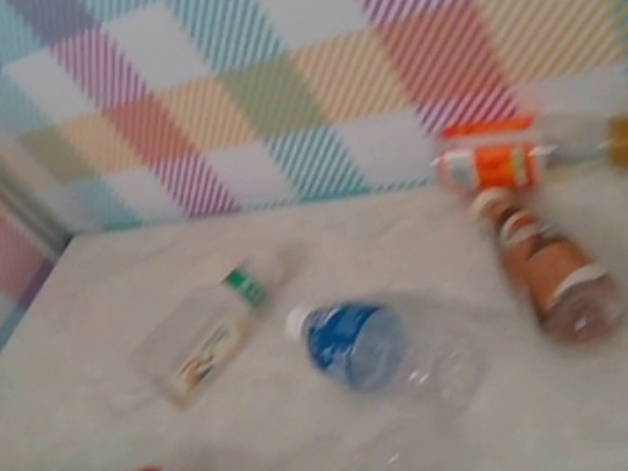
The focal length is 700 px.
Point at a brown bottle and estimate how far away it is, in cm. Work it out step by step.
Pixel: (574, 299)
Edges: (512, 286), (572, 242)
Span in the image = sqrt((572 - 512)^2 + (286 - 242)^2) = 74 px
Physical span: about 4.9 cm
Depth = focal length * physical span / span in the image = 700 * 4.9 / 74 = 46.4 cm
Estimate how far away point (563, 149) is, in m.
0.574
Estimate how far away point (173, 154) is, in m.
0.798
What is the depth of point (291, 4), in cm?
58.3
